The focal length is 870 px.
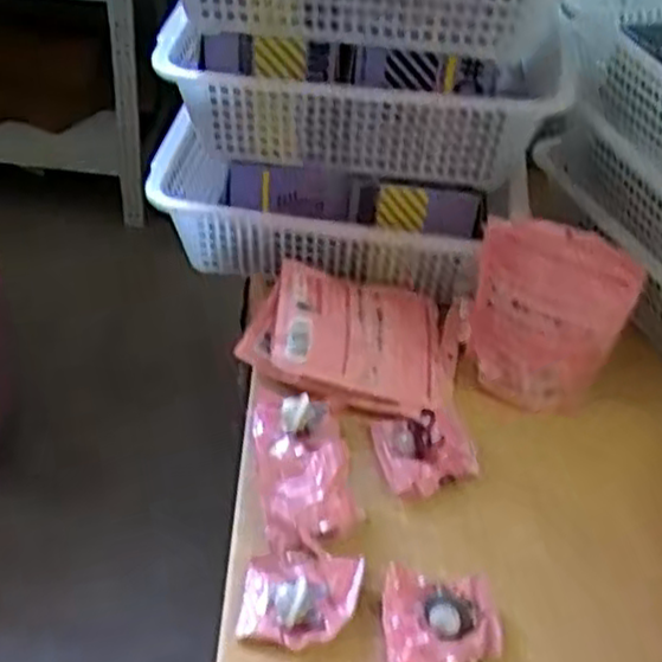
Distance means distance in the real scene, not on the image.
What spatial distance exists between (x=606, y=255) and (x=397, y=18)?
24.3 centimetres

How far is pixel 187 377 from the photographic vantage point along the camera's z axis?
1.941 metres

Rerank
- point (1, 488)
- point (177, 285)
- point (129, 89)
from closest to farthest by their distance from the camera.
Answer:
point (1, 488) < point (177, 285) < point (129, 89)

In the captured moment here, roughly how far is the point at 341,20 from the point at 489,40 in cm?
11.6

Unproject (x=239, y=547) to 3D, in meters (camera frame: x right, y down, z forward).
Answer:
(-0.067, 0.159, 0.643)

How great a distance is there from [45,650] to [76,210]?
0.977 metres

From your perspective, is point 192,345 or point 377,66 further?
point 192,345

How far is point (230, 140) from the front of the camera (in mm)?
779

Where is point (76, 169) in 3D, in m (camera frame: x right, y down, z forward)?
(-0.618, -0.391, 2.086)

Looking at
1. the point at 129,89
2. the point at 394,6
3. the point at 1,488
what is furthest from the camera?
the point at 129,89

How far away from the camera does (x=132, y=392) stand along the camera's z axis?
6.408ft

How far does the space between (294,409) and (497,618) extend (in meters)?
0.223

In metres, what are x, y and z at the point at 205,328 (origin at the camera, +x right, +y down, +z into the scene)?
(-0.272, -0.005, 1.882)

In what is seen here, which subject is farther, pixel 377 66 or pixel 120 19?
pixel 120 19

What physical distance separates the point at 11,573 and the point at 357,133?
1.020m

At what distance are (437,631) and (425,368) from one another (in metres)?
0.248

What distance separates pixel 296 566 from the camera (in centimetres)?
62.0

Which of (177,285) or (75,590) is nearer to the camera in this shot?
(75,590)

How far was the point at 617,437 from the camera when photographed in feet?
2.481

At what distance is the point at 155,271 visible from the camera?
6.047 feet

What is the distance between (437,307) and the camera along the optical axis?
2.759 ft

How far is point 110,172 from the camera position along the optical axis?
6.864 ft

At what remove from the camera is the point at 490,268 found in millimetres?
748
